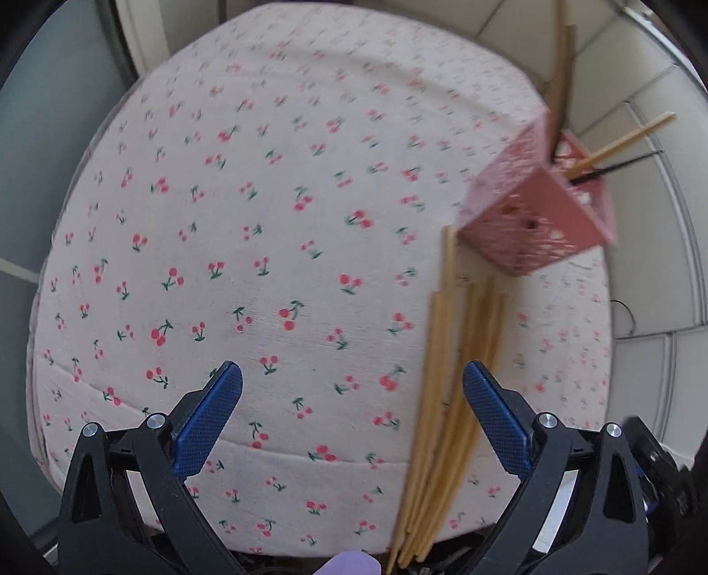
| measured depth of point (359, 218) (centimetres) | 18 |
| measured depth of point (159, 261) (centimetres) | 15 |
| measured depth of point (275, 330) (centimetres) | 16 |
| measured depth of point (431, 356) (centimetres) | 17 |
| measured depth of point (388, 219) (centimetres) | 19 |
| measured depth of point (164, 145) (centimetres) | 16 |
